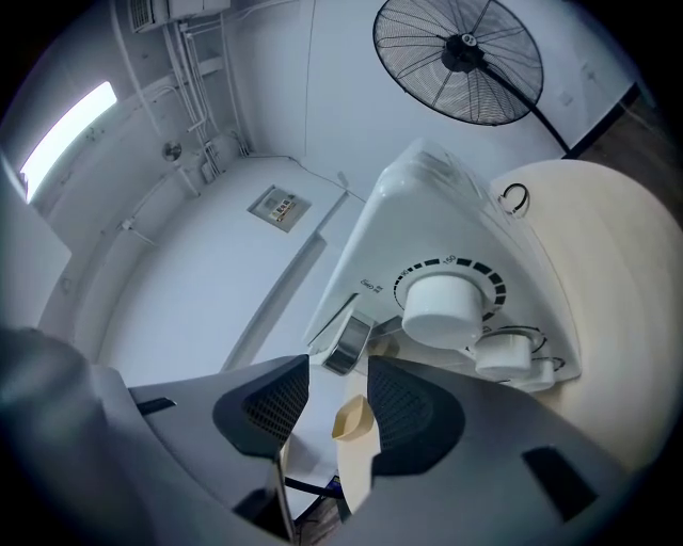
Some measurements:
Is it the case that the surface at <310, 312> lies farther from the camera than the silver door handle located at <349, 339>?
Yep.
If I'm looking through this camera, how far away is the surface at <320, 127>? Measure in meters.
Approximately 1.236 m.
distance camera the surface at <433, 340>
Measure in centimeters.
Roughly 7.1 cm from the viewpoint.
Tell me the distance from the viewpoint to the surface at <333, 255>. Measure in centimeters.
157.7 cm from the camera.
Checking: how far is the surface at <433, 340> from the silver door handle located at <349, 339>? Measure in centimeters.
About 6.9 cm apart.
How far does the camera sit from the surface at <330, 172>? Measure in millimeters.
I'd say 1642 mm.
